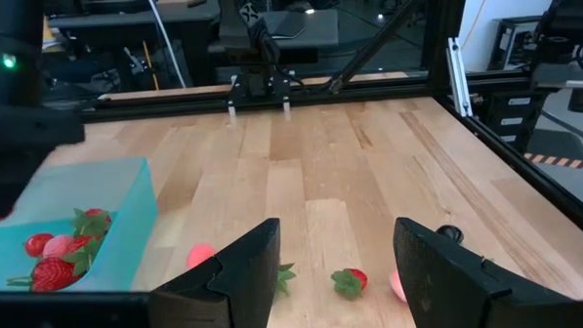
Passing an item from the spot of the strawberry @ (350, 278) to the spot of the pink fruit @ (57, 247), which image direction does it move: right or left? left
To stop the strawberry @ (350, 278) from being pushed sideways into the pink fruit @ (57, 247), which side of the strawberry @ (350, 278) should a stopper go on, right or left, as the camera sees it? left
Facing the lens head-on, would the small red fruit @ (35, 243) be off to your left or right? right
